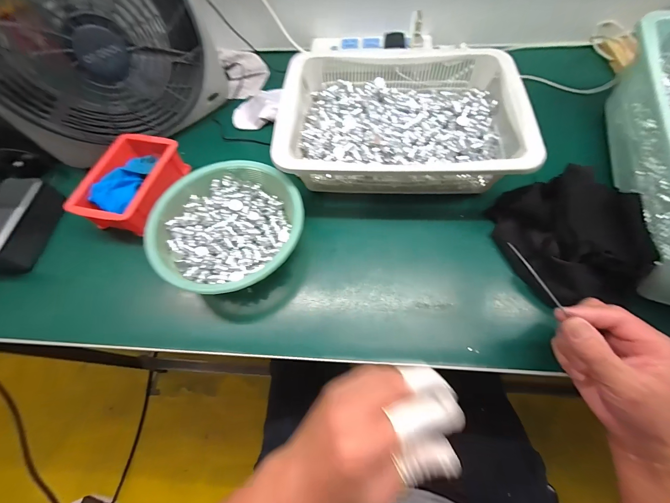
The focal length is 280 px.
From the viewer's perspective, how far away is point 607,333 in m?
0.265

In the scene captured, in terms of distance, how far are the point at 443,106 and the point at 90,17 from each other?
49.2 centimetres

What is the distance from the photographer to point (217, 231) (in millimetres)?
385

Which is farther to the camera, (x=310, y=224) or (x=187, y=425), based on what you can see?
(x=187, y=425)

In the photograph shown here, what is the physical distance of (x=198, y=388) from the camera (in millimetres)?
1104

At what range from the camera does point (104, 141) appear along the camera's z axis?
44.9 cm

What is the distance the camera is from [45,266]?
0.415 meters

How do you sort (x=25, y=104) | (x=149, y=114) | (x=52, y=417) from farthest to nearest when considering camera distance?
(x=52, y=417) > (x=149, y=114) > (x=25, y=104)

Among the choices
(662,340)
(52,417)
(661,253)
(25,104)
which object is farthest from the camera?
(52,417)

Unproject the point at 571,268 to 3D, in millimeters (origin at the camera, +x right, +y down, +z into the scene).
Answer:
(265, 19, 315)

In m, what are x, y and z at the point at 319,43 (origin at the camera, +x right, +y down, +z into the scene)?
(-0.031, -0.425, 0.576)

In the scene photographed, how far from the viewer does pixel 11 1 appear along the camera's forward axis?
1.045ft

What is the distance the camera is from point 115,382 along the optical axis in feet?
4.268

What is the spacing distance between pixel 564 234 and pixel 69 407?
70.22 inches

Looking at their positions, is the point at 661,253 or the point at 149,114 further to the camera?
the point at 149,114

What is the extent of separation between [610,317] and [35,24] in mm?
703

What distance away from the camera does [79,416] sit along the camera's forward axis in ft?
3.982

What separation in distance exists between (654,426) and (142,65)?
0.711 metres

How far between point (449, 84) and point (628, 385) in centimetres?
47.7

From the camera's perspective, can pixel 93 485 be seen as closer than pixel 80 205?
No

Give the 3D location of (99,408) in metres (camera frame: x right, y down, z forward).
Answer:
(-1.054, 0.703, 1.256)

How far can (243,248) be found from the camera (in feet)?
1.234

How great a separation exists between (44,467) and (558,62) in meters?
2.129
